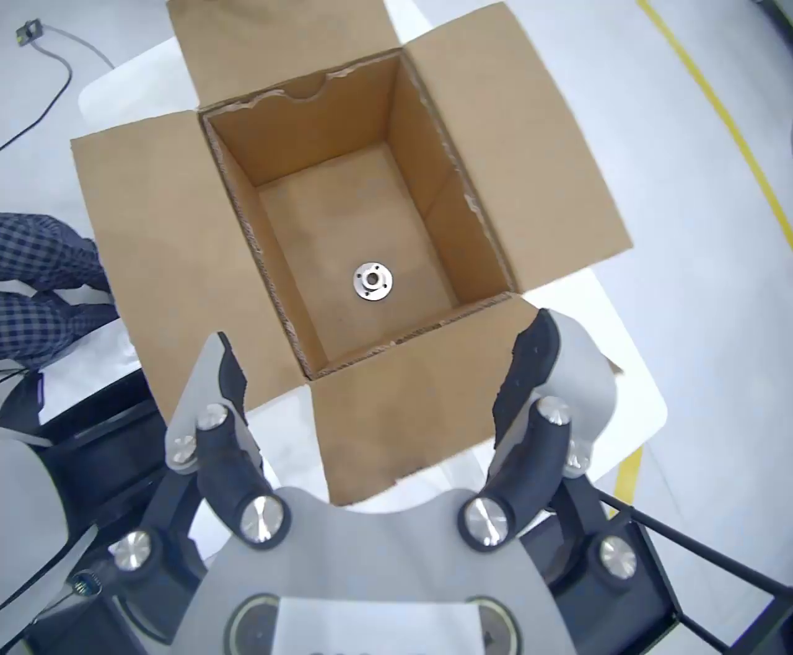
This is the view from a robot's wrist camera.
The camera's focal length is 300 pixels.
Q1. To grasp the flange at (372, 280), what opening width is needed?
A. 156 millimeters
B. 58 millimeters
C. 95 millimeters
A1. B.

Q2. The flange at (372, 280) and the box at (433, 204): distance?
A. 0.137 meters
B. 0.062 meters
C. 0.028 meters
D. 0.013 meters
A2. A.

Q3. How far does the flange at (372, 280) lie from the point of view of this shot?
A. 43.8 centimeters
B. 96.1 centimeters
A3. A.

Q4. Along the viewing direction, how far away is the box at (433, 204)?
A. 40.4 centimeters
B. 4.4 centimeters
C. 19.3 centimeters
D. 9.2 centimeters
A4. A.

